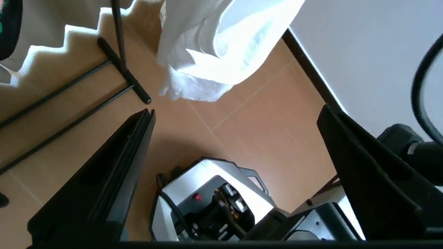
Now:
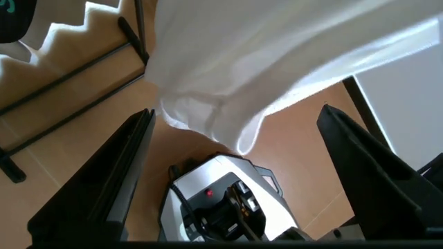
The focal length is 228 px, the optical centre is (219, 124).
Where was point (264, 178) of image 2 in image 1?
[250, 178]
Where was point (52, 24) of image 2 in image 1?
[32, 47]
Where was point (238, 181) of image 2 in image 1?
[225, 184]
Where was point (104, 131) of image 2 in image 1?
[89, 148]
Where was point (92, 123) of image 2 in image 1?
[76, 140]
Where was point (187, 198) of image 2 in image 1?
[176, 204]
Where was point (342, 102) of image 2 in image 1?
[316, 103]
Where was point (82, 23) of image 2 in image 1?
[61, 45]
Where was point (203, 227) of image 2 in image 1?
[195, 234]
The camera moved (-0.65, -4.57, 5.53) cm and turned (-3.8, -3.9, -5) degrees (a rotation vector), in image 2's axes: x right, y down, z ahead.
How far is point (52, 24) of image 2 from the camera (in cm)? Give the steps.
In image 1: (32, 47)
Lens distortion: small
With the camera's turn undone = (32, 47) rotated by (3.8, 3.9, 5) degrees = (60, 19)
Shift in x = 60 - 52 = 8 px, too small to triangulate
Estimated depth: about 102.6 cm
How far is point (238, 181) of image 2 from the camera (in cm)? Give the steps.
In image 1: (225, 184)
Lens distortion: small
With the camera's turn undone = (225, 184) rotated by (3.8, 3.9, 5) degrees = (236, 169)
Shift in y = 169 - 181 = -12 px
Pixels from centre = 169 - 124 = 45 px
Depth = (focal length * move down - pixels from centre * move ahead) / shift = (228 * (-4.57) - 45 * 5.53) / (-12) = (-1041.96 - 248.85) / (-12) = -1290.81 / (-12) = 107.6 cm
